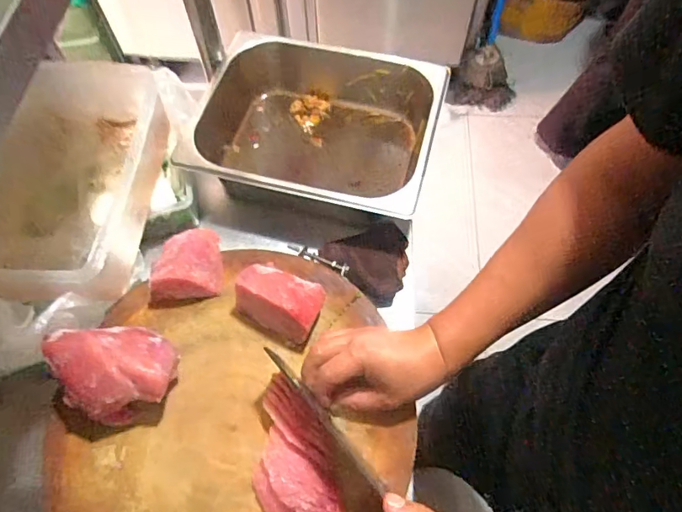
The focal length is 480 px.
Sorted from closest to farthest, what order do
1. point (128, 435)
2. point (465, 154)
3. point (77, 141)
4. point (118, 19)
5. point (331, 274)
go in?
1. point (128, 435)
2. point (331, 274)
3. point (77, 141)
4. point (118, 19)
5. point (465, 154)

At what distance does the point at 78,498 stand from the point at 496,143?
5.725ft

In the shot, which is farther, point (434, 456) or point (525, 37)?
point (525, 37)

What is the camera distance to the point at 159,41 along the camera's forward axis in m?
1.618

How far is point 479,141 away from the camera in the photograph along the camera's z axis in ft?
5.990

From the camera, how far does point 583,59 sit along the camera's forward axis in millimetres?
2020

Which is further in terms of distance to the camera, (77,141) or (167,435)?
(77,141)

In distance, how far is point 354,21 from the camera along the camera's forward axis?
204.5cm

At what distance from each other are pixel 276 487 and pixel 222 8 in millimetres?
1735

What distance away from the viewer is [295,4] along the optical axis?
1.870 metres

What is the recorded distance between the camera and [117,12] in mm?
1468

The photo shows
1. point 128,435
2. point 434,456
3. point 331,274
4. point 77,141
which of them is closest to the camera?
point 434,456

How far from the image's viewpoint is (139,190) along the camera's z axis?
0.624 meters

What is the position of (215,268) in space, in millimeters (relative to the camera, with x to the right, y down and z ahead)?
(-145, 14, 554)

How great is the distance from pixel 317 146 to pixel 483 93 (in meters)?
1.265

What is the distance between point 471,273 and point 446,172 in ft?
1.282

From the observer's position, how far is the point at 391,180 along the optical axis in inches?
28.74

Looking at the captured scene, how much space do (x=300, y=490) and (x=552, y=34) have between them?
2048mm

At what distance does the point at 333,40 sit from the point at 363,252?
172.0cm

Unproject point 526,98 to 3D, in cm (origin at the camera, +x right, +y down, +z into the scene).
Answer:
(70.8, -60.2, 184.1)

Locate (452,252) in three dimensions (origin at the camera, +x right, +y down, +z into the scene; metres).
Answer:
(0.418, -0.014, 1.809)

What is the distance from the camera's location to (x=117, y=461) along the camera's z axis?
0.481 meters

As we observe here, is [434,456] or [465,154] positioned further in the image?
[465,154]
